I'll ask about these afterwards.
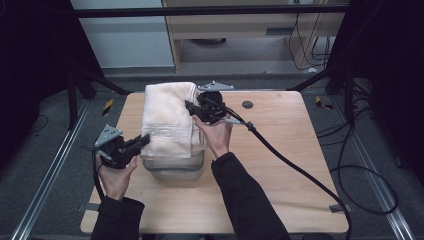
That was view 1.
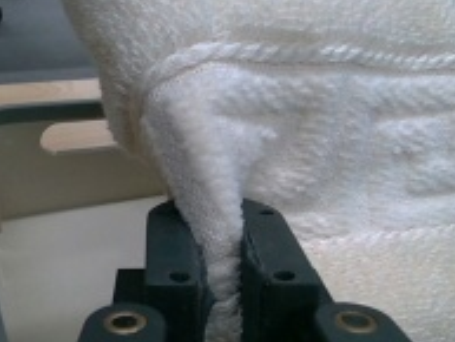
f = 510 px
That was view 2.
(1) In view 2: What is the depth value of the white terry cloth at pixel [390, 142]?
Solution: Approx. 5.1 inches.
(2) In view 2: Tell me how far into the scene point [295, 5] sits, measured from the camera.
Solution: Approx. 4.5 inches.
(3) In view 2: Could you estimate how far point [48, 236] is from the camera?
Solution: Approx. 13.2 inches.
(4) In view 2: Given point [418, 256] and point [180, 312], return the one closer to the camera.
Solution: Point [180, 312].
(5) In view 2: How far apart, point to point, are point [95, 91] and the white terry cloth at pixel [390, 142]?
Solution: Approx. 16.4 inches.
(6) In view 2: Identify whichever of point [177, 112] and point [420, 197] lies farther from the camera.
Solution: Point [420, 197].
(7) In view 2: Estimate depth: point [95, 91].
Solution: Approx. 19.9 inches.
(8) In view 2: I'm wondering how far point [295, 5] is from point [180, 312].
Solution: Approx. 2.8 inches.
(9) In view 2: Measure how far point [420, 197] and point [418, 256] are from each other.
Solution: Approx. 0.7 inches.
